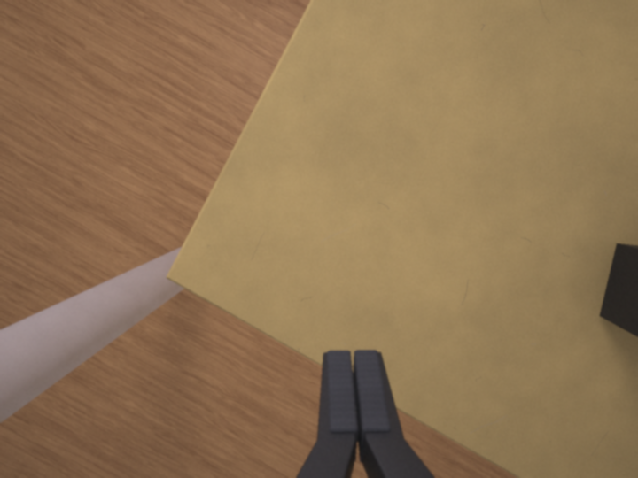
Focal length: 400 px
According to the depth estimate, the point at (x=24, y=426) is 117.2 centimetres from the camera.
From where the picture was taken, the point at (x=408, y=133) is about 21.7 centimetres away.
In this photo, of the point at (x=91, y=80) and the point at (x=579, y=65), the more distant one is the point at (x=91, y=80).
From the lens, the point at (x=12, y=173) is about 104.8 centimetres away.
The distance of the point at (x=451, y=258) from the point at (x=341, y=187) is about 7.5 centimetres.
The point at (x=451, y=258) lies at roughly 22.7 centimetres from the camera.
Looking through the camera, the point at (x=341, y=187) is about 22.4 centimetres away.
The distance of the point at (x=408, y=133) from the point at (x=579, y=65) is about 9.3 centimetres.
